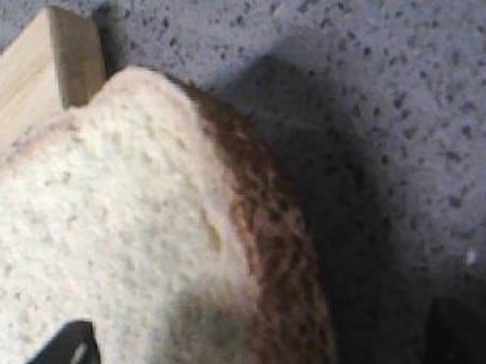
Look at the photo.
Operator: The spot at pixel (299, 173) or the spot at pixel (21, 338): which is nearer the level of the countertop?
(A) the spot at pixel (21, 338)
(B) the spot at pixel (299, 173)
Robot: (B) the spot at pixel (299, 173)
